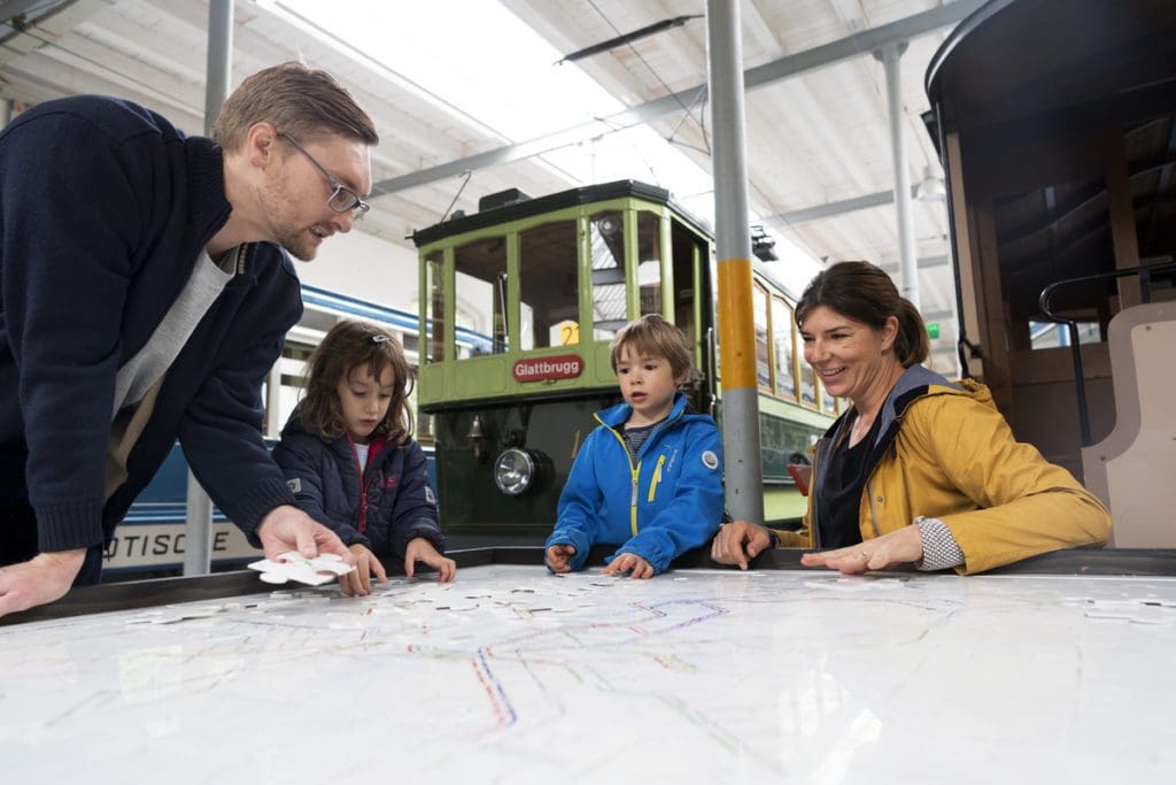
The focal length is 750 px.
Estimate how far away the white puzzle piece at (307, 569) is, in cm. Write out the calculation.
Edges: (247, 566), (351, 571)
True size: about 15.4 cm
Apparent size = sqrt((351 - 247)^2 + (571 - 566)^2) = 104 px
Depth = focal length * true size / apparent size = 750 * 15.4 / 104 = 111.1 cm
